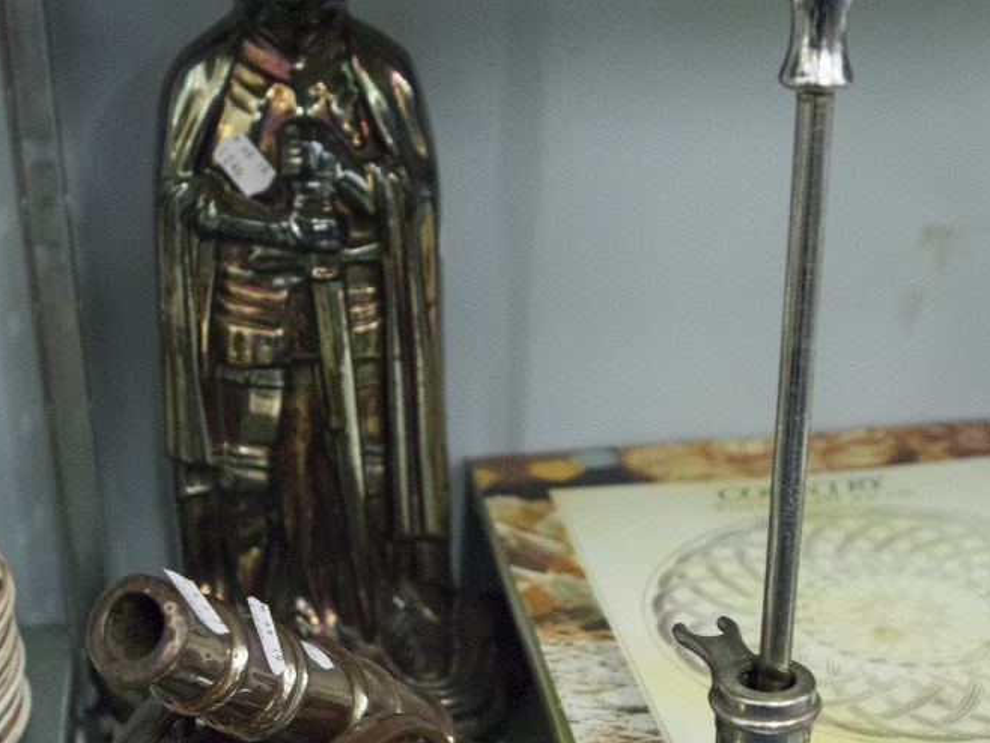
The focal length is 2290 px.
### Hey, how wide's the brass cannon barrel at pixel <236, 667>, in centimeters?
4.9 centimetres

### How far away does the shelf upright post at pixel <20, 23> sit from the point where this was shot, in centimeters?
107.0 centimetres

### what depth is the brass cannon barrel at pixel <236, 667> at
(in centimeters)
86.9 centimetres

